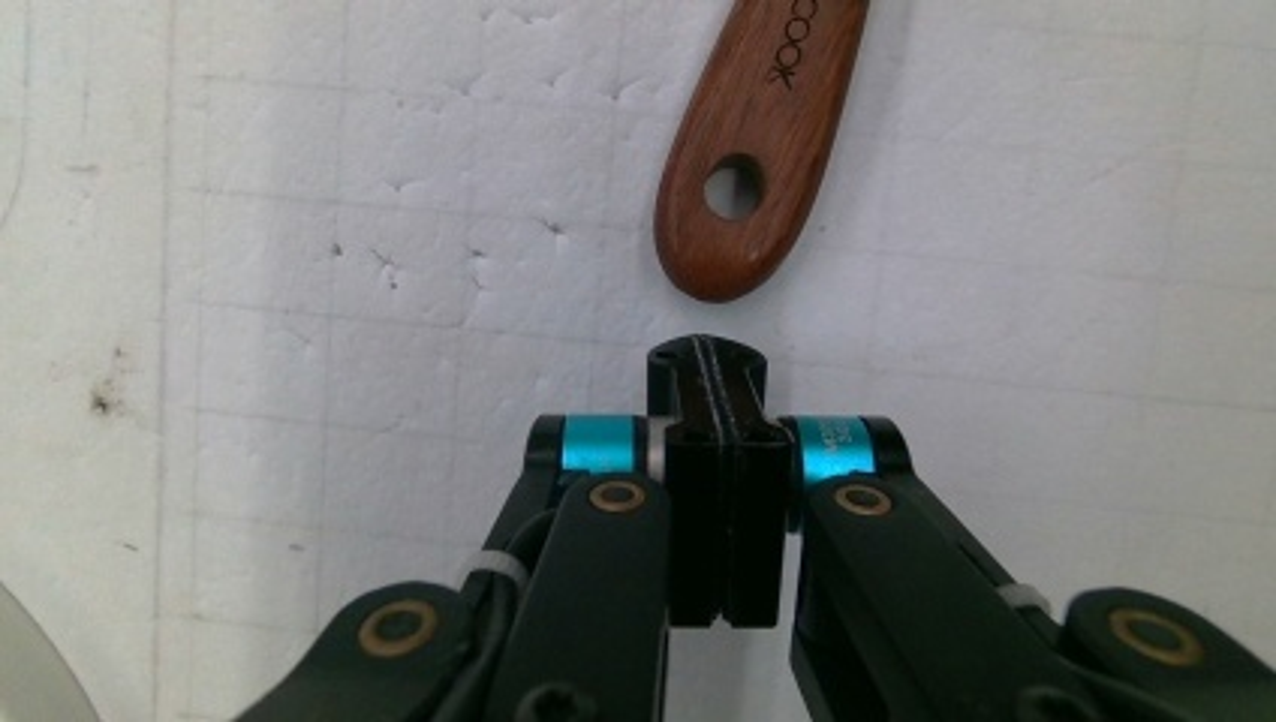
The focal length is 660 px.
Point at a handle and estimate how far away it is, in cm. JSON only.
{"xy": [762, 112], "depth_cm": 10.0}
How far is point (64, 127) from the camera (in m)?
0.114
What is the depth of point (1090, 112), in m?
0.109
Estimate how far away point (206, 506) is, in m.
0.120
